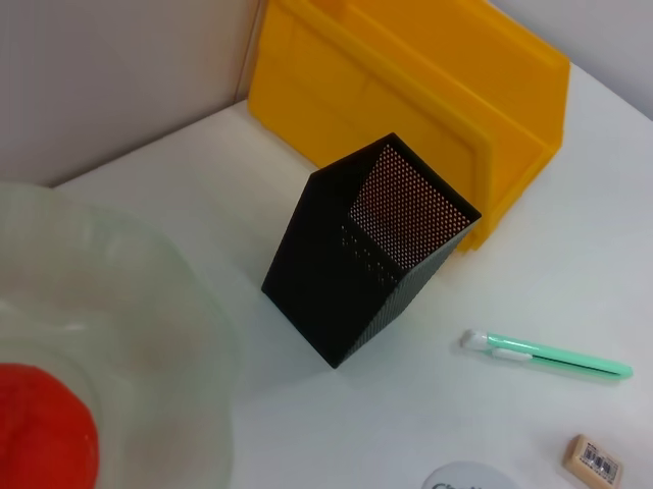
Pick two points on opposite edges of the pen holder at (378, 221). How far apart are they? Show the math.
True span ≈ 12.7 cm
Edges: (287, 317), (427, 167)
Span in pixels = √((427 - 287)² + (317 - 167)²) = 205 px
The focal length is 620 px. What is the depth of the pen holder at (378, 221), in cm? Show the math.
Distance from the camera = focal length × true span / span in pixels = 620 × 12.7 / 205 = 38.4 cm
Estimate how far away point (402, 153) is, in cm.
36.1
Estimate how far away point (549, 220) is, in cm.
53.3
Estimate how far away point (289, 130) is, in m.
0.48
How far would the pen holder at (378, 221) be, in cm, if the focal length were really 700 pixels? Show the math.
Distance from the camera = focal length × true span / span in pixels = 700 × 12.7 / 205 = 43.4 cm
